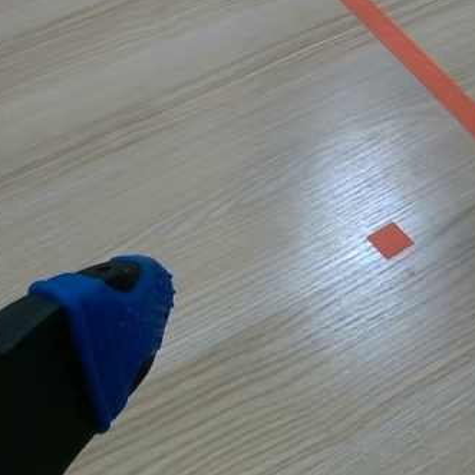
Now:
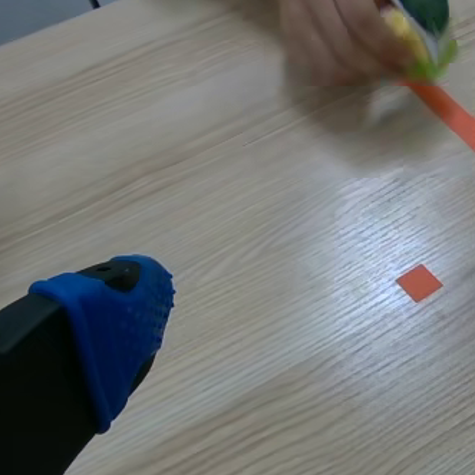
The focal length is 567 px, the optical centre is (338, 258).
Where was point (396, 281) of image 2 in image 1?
[368, 238]
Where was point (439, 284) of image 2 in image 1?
[410, 242]
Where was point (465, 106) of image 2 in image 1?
[442, 68]
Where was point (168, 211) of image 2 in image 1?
[139, 165]
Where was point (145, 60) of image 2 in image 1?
[118, 14]
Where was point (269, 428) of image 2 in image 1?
[235, 380]
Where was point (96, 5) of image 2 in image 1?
out of view
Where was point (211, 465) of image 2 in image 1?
[177, 416]
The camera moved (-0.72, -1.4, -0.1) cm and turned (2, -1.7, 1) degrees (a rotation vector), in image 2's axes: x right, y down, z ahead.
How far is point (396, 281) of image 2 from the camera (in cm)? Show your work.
Match in image 1: (368, 238)
Lens distortion: small
Corrected for the turn = (368, 238) rotated by (-2, 1.7, -1) degrees = (385, 257)
Shift in y = 257 - 281 = -24 px
Pixels from centre = 257 - 258 = -1 px
Depth = (focal length × move down - pixels from centre × move ahead) / shift = (567 × (-1.4) - (-1) × (-0.1)) / (-24) = (-793.8 - 0.1) / (-24) = -793.9 / (-24) = 33.1 cm
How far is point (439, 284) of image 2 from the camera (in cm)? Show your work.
Match in image 1: (410, 242)
Lens distortion: small
Corrected for the turn = (410, 242) rotated by (-2, 1.7, -1) degrees = (427, 260)
Shift in y = 260 - 284 = -24 px
Pixels from centre = 260 - 258 = 2 px
Depth = (focal length × move down - pixels from centre × move ahead) / shift = (567 × (-1.4) - 2 × (-0.1)) / (-24) = (-793.8 - (-0.2)) / (-24) = -793.6 / (-24) = 33.1 cm
